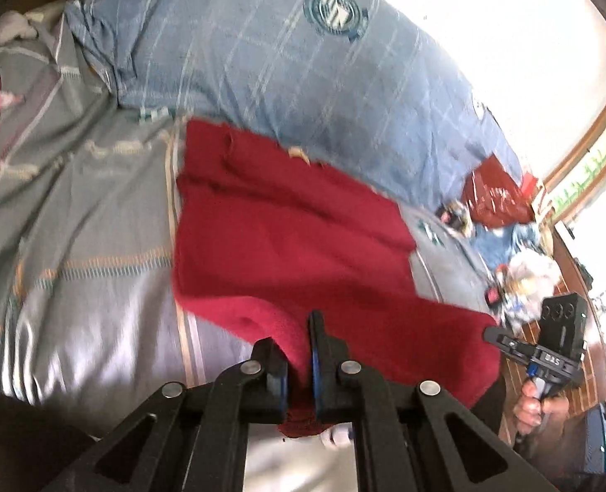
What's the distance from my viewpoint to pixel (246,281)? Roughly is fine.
I'd estimate 23 cm.
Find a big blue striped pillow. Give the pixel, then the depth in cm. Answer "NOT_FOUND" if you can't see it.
(295,71), 41 cm
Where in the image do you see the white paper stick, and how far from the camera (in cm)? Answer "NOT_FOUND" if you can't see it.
NOT_FOUND
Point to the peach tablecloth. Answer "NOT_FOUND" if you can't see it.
NOT_FOUND
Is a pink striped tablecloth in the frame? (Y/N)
N
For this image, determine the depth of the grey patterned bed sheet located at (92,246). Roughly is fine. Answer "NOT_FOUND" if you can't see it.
Roughly 17 cm from the viewpoint.
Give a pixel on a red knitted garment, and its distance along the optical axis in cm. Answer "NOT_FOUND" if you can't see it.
(287,237), 30 cm
